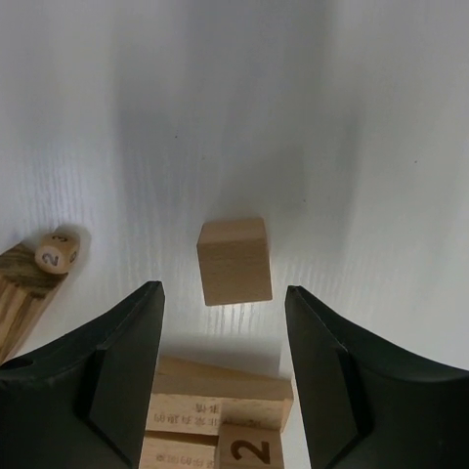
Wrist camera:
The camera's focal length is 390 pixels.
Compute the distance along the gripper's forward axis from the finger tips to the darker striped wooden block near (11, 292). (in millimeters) 14 mm from the fingertips.
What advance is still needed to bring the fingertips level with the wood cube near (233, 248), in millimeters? I'd say 21 mm.
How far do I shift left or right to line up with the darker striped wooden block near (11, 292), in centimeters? I'd say 9.4 cm to the left.
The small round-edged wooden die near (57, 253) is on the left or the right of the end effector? I'm going with left.
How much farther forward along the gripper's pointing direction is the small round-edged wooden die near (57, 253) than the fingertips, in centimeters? Roughly 3.2 cm.
